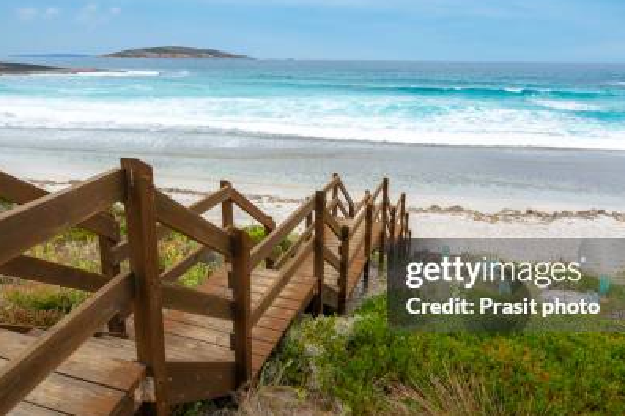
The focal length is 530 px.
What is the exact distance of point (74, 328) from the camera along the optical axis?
226 cm

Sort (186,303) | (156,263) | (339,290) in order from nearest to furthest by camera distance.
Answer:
(156,263)
(186,303)
(339,290)

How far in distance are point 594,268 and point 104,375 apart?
10.0 m

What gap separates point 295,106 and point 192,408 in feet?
132

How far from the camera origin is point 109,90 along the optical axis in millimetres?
53250

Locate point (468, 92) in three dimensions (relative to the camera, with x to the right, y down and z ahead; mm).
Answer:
(16856, -12584, 57209)

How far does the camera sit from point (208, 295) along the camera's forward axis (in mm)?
3341

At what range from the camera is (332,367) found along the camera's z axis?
4247 mm

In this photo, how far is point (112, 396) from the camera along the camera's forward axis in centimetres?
264

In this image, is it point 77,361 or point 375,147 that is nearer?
point 77,361

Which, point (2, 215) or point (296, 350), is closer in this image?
point (2, 215)

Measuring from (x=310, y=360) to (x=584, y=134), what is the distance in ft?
97.7

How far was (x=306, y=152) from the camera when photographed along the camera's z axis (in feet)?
75.2

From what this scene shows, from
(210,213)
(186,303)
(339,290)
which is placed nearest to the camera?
(186,303)

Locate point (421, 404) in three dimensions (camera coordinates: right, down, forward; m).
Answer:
(0.75, 1.35, 3.77)

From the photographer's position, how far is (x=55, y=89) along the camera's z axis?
54.7m

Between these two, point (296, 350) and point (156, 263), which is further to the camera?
point (296, 350)

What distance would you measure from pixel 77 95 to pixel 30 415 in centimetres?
5017

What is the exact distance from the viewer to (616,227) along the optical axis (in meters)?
13.4

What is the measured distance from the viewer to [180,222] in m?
2.85

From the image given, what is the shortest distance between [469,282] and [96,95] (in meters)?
46.9

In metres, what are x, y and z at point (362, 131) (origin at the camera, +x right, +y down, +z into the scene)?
(2.80, -4.29, 29.48)

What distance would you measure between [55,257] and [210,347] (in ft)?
15.3
